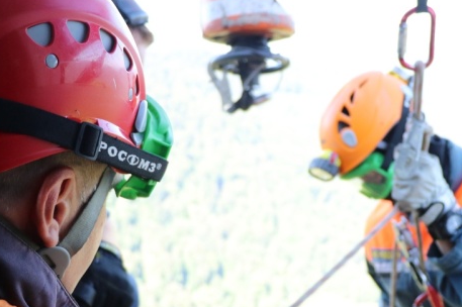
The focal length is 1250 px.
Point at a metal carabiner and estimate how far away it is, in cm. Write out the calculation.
Position in the image: (404, 36)
Edges: (406, 68), (427, 7)
Size in pixels = √((427 - 406)² + (68 - 7)²) = 65 px
Physical size ≈ 10.7 cm
Depth = focal length × physical size / size in pixels = 1250 × 10.7 / 65 = 205.8 cm
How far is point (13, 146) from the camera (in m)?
1.57
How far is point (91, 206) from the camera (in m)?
1.63
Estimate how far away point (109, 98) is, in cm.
164.4
